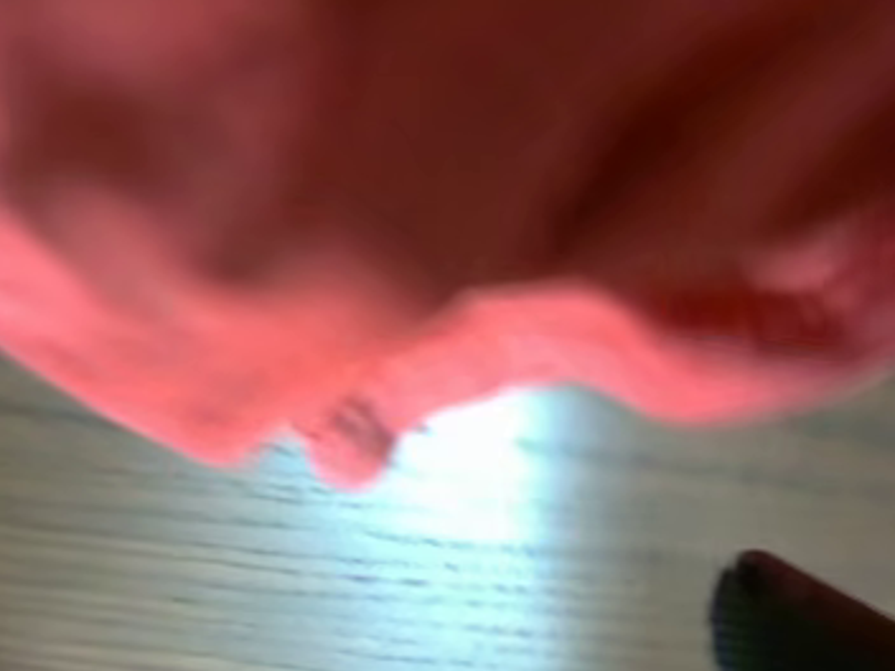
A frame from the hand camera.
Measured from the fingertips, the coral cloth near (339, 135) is 77mm away.
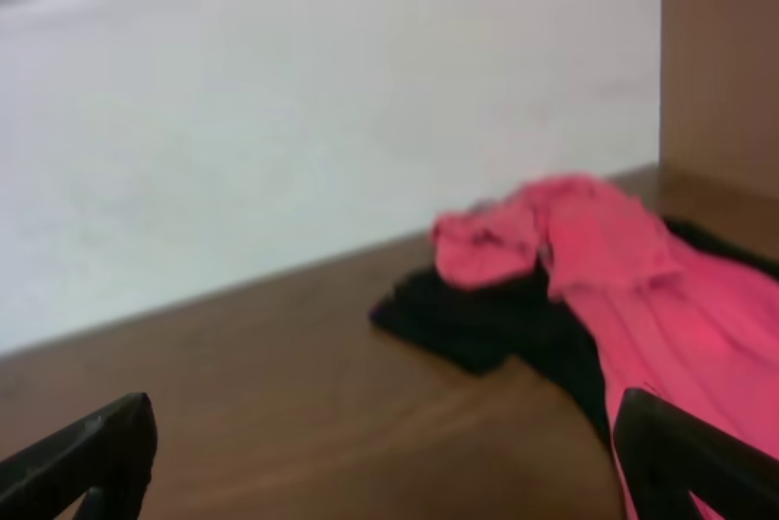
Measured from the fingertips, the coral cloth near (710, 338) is 327mm away.
